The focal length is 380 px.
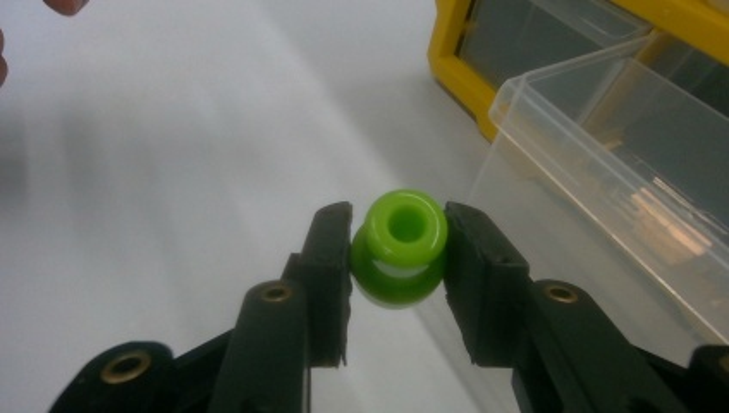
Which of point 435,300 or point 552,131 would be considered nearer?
point 552,131

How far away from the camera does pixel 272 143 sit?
247mm

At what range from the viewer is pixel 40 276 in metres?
0.176

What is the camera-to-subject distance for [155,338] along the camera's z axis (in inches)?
6.52

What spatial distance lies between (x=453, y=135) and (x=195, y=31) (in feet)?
0.765

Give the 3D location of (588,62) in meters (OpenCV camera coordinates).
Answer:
(0.093, -0.059, 0.153)

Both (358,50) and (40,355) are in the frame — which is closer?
(40,355)

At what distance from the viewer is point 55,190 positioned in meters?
0.205

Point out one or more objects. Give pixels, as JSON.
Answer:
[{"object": "pulled-out clear drawer", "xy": [619, 181]}]

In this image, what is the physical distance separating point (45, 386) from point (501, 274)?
18.4cm

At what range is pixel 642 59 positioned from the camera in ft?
0.578

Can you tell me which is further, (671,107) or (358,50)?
(358,50)

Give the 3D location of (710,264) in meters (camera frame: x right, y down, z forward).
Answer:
(0.089, 0.015, 0.095)

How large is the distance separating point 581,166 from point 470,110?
184mm

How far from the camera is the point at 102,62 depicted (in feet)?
0.900

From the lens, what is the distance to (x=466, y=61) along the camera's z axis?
28.6 cm

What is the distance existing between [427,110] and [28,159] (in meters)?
0.257

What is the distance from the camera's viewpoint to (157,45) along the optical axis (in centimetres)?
29.6
